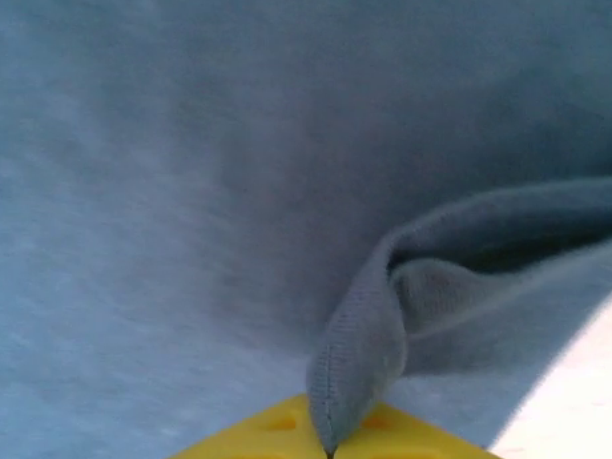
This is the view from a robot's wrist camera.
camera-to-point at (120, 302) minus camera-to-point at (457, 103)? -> by 2.0 cm
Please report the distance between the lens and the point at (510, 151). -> 7.8 cm.
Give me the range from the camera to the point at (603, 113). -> It's roughly 7.5 cm from the lens.
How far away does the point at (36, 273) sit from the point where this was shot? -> Roughly 9.2 cm.
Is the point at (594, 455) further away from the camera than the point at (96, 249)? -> Yes
